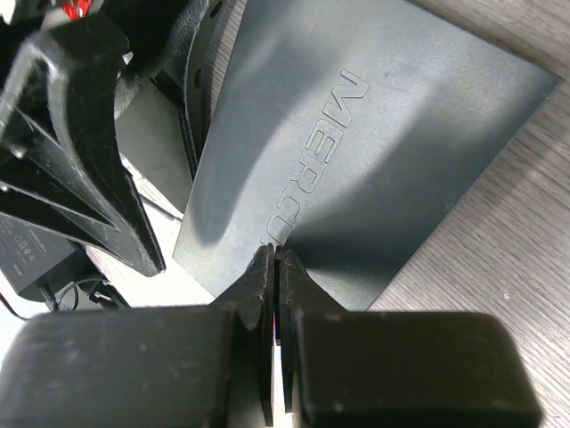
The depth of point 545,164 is 11.3 centimetres.
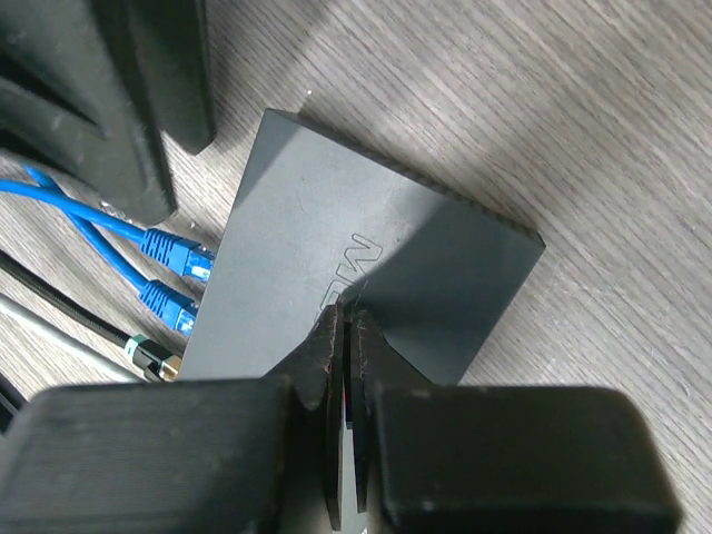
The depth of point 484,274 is 13.6 centimetres.
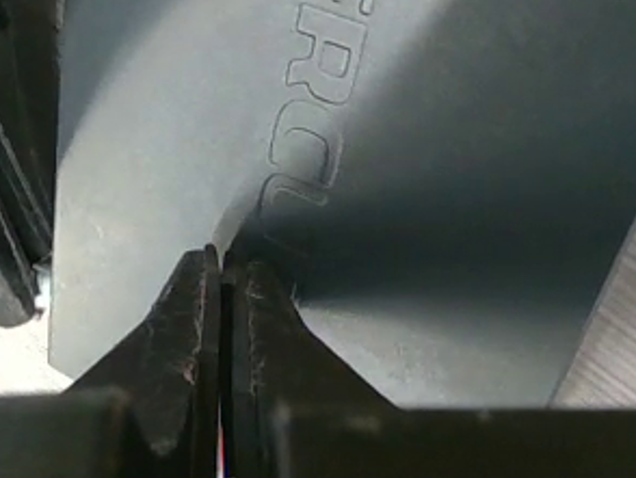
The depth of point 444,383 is 14.6 centimetres.
